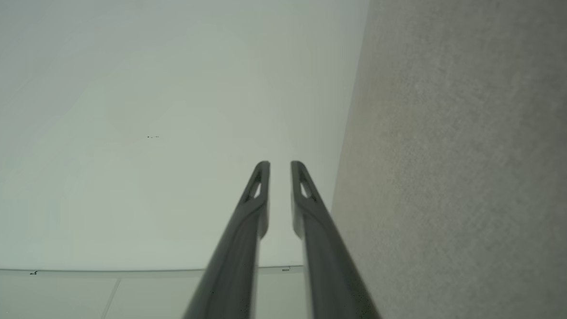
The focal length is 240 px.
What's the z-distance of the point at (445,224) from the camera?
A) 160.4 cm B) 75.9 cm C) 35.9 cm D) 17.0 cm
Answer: D)
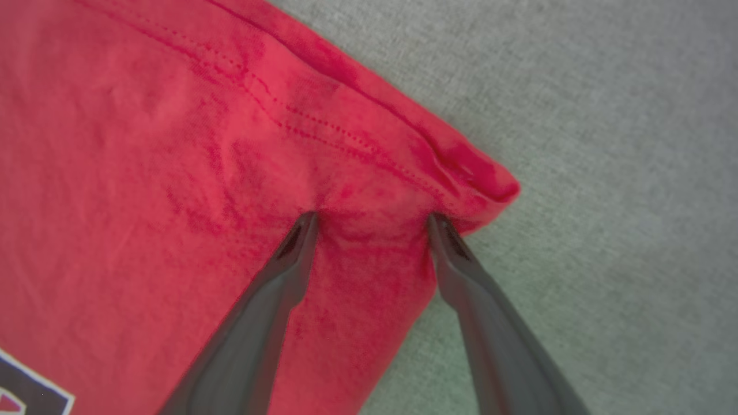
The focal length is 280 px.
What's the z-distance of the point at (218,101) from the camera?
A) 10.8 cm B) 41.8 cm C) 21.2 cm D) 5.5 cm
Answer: A)
